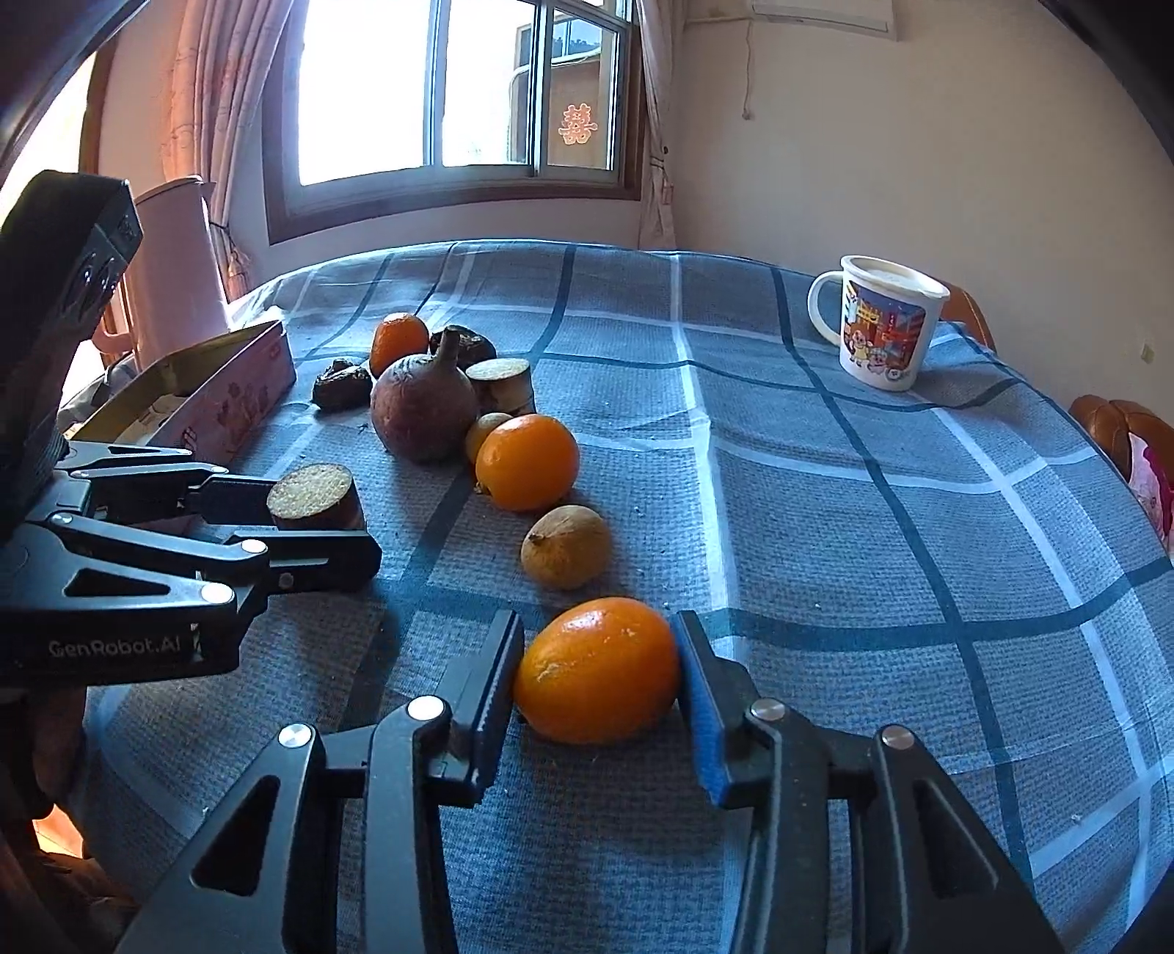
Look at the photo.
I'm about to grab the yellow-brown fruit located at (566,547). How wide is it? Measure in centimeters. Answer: Around 2.9cm, I'd say.
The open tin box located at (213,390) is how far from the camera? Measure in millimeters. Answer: Estimated at 181mm.
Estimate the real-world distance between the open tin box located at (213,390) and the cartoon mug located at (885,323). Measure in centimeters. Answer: Close to 45.4cm.
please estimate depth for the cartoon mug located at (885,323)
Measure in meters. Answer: 0.273m.
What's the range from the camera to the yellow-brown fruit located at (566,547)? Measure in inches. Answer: About 5.3in from the camera.
